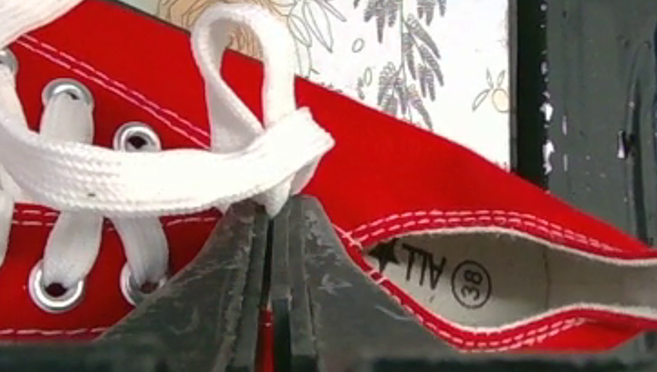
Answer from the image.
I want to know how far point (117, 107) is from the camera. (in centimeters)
~15 cm.
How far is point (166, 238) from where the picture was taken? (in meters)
~0.14 m.
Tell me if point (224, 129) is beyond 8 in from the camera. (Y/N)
N.
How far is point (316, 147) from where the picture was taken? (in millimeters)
~125 mm.
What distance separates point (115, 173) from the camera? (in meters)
~0.10 m.
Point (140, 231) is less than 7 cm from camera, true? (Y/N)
N.
